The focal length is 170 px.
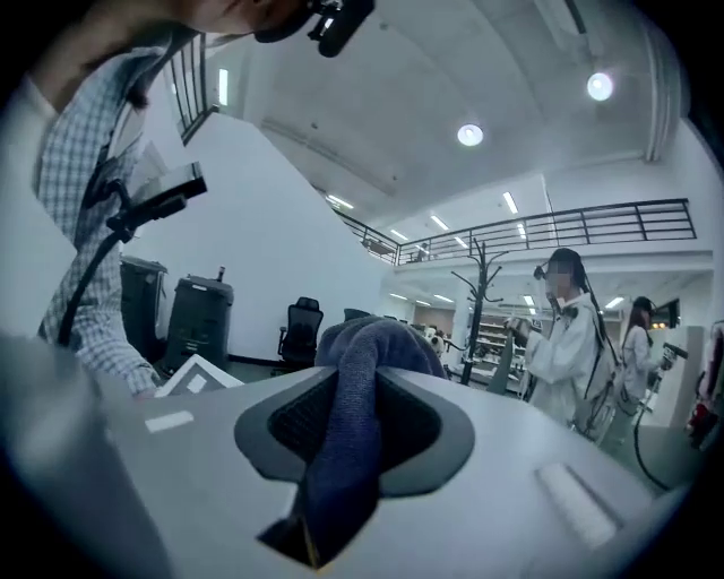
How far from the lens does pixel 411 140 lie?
3.17 m

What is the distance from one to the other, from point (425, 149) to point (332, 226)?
9.997 ft

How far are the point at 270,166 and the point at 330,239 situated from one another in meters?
1.42

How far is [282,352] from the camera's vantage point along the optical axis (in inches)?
74.72

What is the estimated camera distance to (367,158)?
4.04 m

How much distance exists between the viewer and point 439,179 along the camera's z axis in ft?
12.74

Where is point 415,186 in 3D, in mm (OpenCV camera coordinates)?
(1572, -2867, 4418)

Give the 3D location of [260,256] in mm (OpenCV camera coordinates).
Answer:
(-1283, -370, 1986)

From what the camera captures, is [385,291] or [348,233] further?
[385,291]

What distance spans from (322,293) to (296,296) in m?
0.41

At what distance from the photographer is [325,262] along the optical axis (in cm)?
258.8

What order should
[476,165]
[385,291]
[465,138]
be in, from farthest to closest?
[385,291] → [476,165] → [465,138]

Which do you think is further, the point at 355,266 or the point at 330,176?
the point at 330,176

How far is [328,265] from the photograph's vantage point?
262.6cm

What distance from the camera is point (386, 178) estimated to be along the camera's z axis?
178.63 inches

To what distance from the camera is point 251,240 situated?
1.91 meters

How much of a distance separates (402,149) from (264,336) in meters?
4.80
